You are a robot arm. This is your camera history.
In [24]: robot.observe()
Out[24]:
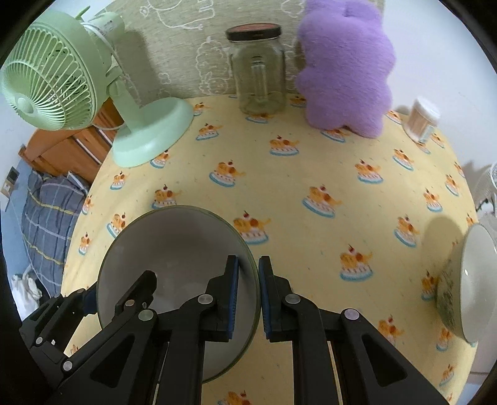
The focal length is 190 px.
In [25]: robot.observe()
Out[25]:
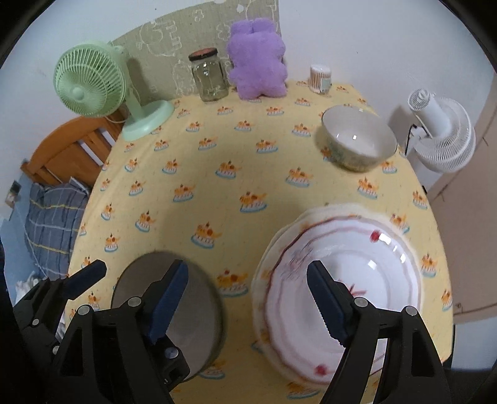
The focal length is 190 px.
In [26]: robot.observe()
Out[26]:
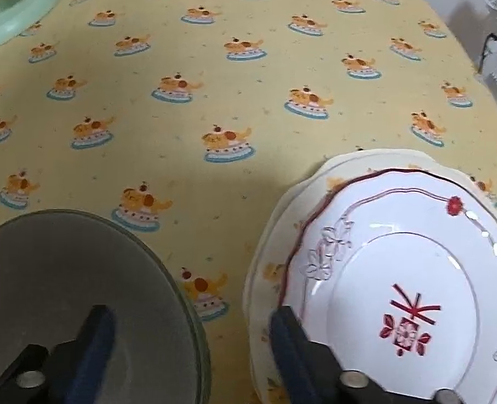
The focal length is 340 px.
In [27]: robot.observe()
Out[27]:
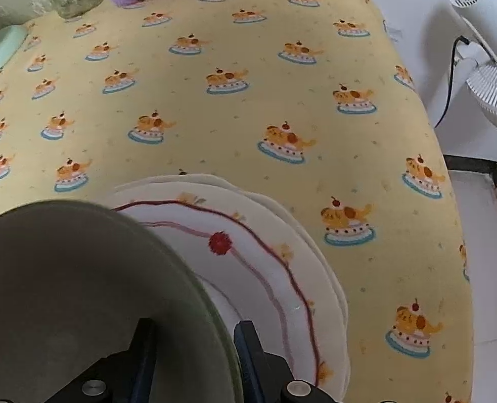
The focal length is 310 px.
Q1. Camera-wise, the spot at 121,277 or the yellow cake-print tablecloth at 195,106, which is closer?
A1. spot at 121,277

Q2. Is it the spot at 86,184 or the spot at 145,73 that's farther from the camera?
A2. spot at 145,73

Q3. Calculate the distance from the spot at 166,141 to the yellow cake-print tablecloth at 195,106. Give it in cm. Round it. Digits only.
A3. 4

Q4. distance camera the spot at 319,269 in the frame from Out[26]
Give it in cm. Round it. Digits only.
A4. 17

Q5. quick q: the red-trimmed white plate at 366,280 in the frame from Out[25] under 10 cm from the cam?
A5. no

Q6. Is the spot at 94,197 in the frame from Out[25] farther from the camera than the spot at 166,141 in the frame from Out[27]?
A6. yes

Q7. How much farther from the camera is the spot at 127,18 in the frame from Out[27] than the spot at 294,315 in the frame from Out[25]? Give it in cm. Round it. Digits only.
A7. 18

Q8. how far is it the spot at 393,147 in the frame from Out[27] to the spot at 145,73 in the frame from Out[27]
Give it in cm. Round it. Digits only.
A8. 24

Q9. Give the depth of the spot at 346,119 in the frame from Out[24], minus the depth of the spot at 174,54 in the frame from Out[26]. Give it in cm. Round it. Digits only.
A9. -10

